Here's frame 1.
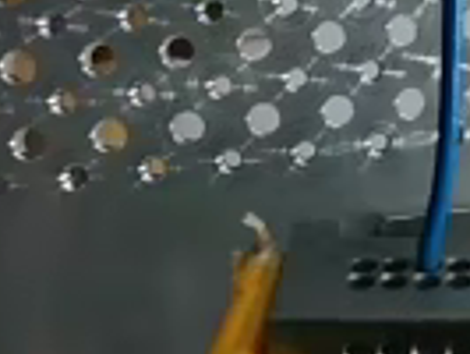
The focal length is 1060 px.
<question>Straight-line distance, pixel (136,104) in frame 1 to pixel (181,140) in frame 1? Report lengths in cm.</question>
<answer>Around 1.5 centimetres.</answer>
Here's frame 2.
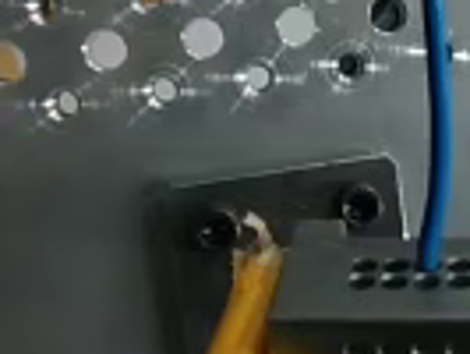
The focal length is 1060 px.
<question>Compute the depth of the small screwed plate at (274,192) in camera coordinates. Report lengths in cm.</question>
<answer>Around 23.0 centimetres.</answer>
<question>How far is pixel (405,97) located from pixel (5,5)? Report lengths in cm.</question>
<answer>Around 8.5 centimetres.</answer>
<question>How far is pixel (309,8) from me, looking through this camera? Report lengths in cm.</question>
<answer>Around 23.0 centimetres.</answer>
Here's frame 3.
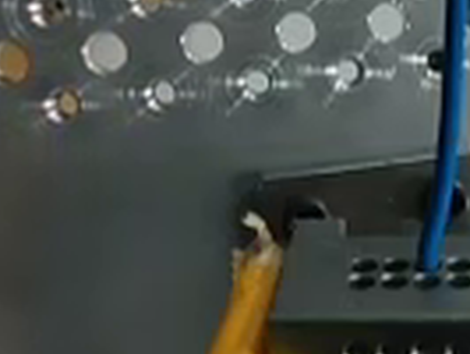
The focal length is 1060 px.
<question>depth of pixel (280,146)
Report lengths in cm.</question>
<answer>Around 23.4 centimetres.</answer>
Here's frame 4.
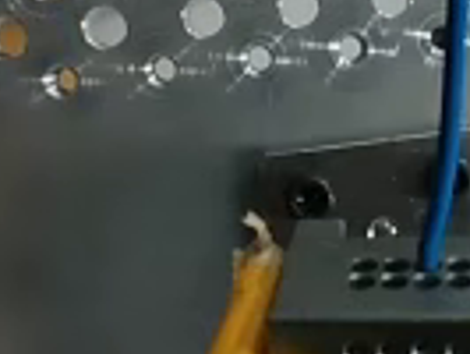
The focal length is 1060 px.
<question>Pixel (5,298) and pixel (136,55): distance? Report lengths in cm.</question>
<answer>Around 5.8 centimetres.</answer>
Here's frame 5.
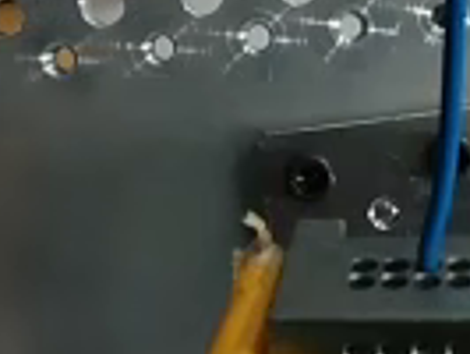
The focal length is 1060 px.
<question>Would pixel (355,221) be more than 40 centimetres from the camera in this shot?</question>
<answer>No.</answer>
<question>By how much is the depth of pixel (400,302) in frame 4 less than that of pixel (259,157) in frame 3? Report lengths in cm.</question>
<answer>11.8 centimetres.</answer>
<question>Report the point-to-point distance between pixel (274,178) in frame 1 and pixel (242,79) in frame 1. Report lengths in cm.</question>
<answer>Around 2.8 centimetres.</answer>
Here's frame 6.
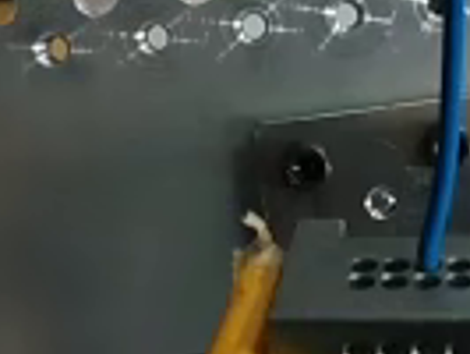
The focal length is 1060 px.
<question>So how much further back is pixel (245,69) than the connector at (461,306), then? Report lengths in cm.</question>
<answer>Around 11.3 centimetres.</answer>
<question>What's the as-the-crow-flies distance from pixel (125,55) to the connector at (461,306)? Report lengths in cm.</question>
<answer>Around 12.9 centimetres.</answer>
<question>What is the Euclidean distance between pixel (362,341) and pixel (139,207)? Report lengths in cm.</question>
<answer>Around 12.2 centimetres.</answer>
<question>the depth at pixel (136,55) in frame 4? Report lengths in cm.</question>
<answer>Around 23.0 centimetres.</answer>
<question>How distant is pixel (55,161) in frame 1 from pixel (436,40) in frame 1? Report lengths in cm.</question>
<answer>Around 10.5 centimetres.</answer>
